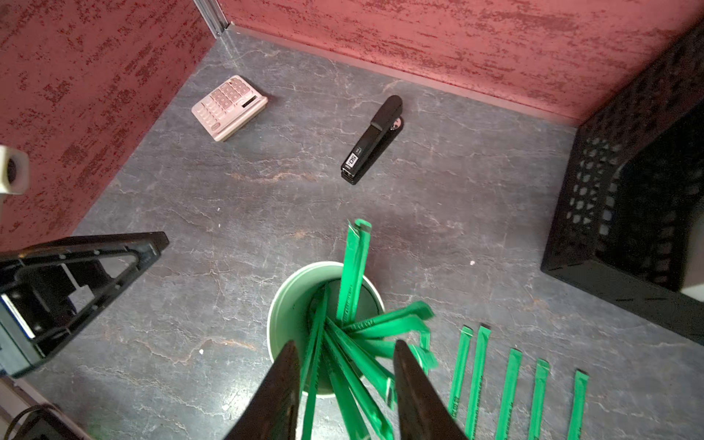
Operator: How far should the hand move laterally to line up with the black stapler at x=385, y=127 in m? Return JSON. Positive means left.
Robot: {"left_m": -0.057}
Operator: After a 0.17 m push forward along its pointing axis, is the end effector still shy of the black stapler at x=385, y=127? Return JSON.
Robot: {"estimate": true}
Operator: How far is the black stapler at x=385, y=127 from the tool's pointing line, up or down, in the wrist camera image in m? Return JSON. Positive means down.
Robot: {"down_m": -0.029}
